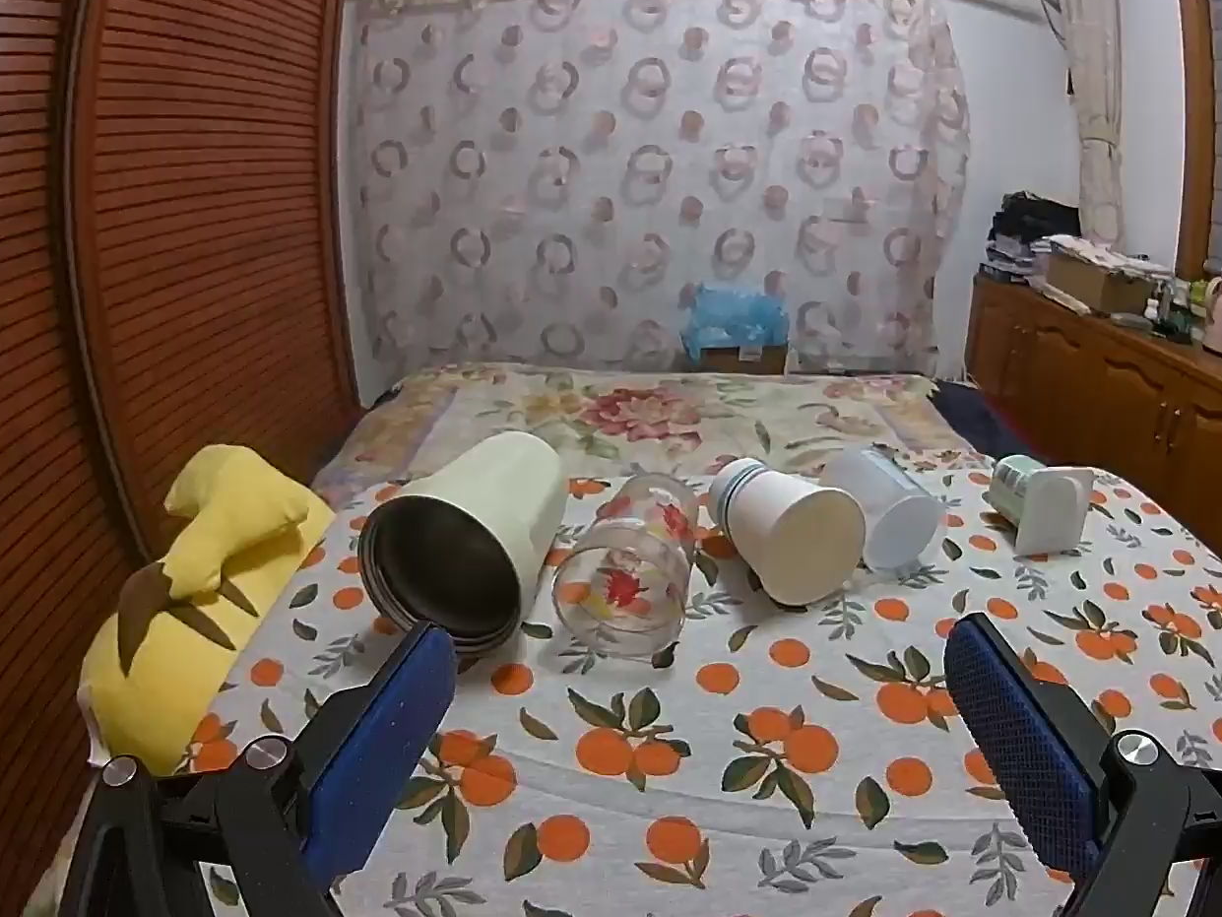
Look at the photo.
Prompt: If this photo were rotated 90 degrees clockwise, would the translucent plastic cup at (882,507) end up nearer the top or bottom?
[a] top [b] bottom
Response: [b]

Prompt: The translucent plastic cup at (882,507) sits toward which compass direction, east or west, if this photo was taken with the camera level and looking south?
[a] west [b] east
Response: [a]

